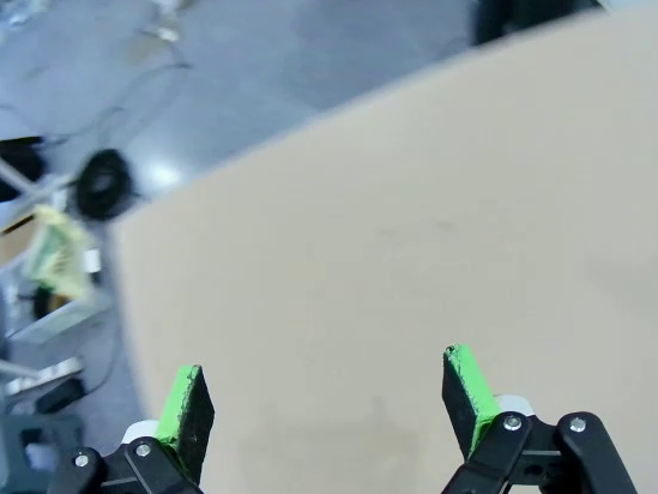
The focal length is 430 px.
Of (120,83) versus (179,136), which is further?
(120,83)

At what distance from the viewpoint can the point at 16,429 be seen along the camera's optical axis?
115.7 centimetres

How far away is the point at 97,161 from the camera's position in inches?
74.21

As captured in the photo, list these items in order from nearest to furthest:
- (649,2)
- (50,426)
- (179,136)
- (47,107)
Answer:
(649,2), (50,426), (179,136), (47,107)

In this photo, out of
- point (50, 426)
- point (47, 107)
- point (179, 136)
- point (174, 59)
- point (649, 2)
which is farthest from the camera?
point (47, 107)

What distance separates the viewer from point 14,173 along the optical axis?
1788 mm

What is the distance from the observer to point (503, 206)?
0.408 metres

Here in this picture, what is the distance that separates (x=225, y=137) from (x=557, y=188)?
5.103ft

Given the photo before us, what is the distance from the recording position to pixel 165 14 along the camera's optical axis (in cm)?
228.5

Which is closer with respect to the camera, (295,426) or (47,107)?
(295,426)

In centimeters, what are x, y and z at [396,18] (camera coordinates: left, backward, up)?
(-30.1, -179.1, 104.8)

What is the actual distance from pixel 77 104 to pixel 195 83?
0.898 m

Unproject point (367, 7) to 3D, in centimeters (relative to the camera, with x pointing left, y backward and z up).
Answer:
(-17.7, -186.8, 114.9)

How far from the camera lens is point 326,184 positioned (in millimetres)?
468

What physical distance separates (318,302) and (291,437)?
5.25 inches

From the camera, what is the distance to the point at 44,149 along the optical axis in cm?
214.1

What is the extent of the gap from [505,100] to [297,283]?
0.309 m

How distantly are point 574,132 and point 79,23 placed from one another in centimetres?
351.5

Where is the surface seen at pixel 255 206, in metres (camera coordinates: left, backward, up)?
(0.082, -0.481, 0.045)

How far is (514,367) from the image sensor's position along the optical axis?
0.354 meters

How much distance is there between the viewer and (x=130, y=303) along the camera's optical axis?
48.1 centimetres

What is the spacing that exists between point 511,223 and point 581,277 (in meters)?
0.088

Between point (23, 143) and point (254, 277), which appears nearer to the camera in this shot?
point (254, 277)
